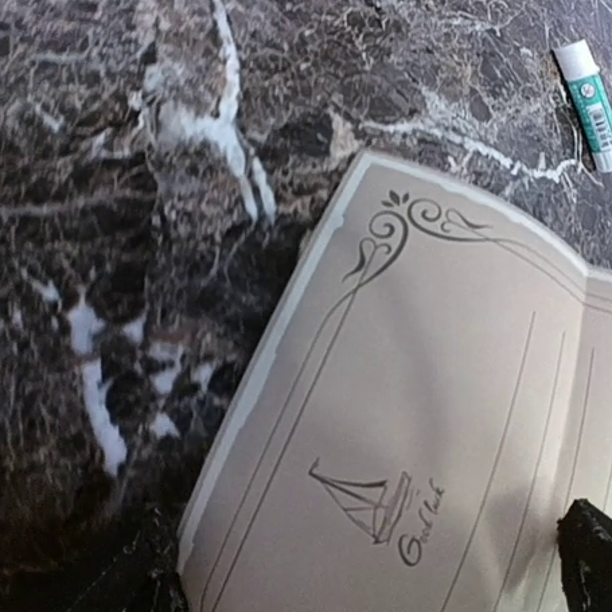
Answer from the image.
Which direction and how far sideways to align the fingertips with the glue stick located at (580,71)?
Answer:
right: 5.4in
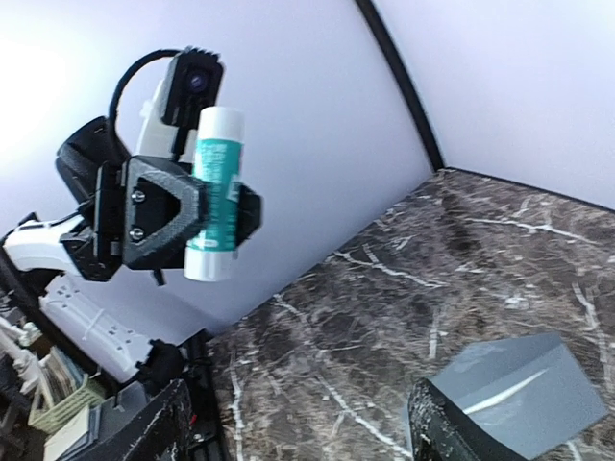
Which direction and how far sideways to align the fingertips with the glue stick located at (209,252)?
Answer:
left: 1.6in
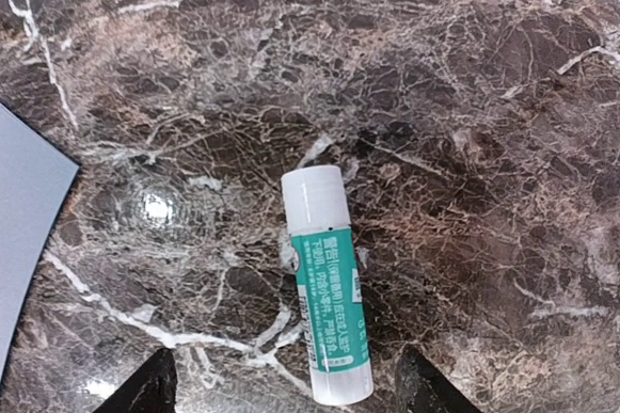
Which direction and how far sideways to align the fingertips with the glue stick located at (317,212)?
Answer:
right: 0.4in
